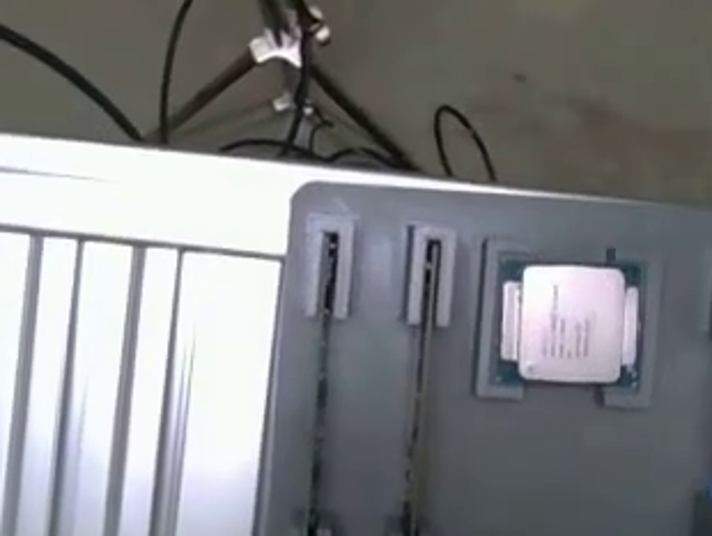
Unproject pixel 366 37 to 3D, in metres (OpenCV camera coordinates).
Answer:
(0.013, -0.304, 1.203)

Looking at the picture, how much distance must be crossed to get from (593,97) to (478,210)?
37.09 inches

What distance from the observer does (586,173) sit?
1220 mm

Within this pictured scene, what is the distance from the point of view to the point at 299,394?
1.114 ft

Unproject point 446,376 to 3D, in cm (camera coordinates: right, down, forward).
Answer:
(3.4, 4.1, 34.2)

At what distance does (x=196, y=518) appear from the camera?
34.6 centimetres

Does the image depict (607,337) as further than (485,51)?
No

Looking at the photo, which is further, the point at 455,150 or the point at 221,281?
the point at 455,150

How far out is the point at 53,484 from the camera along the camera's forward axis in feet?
1.124

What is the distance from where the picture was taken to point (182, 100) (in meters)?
1.193

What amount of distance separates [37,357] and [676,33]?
1098 mm

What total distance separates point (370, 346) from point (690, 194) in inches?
39.24

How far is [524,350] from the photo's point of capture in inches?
12.98

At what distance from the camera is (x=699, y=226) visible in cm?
34.5

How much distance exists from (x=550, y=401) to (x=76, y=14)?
3.398 ft

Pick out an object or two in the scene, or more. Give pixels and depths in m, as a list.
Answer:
- square silver processor (575, 323): 0.330 m
- ram (416, 408): 0.340 m
- ribbed aluminium tabletop (74, 408): 0.343 m
- grey moulded parts tray (508, 500): 0.343 m

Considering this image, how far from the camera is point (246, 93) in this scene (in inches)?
44.94

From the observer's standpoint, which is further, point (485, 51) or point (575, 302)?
point (485, 51)
